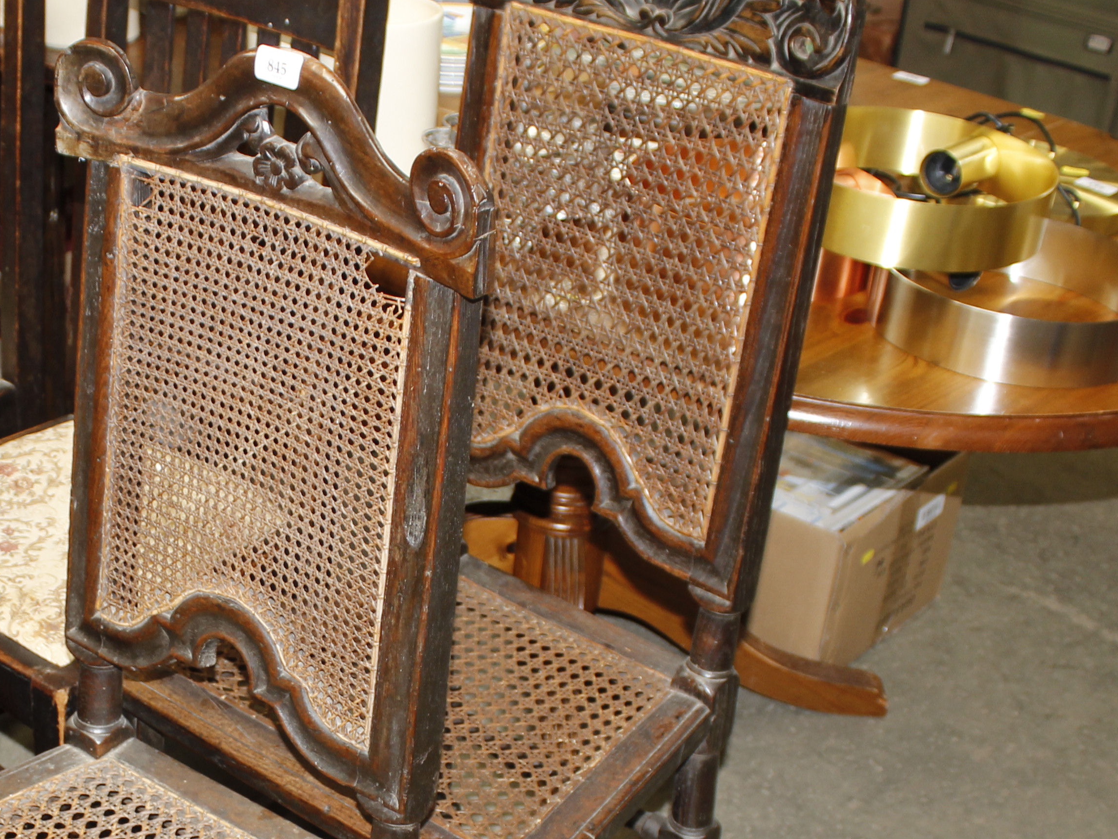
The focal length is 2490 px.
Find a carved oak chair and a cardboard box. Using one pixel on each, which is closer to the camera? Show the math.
Carved oak chair: pixel (671, 443), depth ≈ 187.5 cm
Cardboard box: pixel (854, 546), depth ≈ 264.3 cm
Depths: 187.5 < 264.3
Answer: carved oak chair
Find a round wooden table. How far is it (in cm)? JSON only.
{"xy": [938, 407], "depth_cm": 212.1}
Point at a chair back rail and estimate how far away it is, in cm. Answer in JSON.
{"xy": [273, 407], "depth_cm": 164.2}
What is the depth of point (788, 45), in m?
1.720
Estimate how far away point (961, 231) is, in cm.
220.9
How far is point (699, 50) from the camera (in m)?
1.786
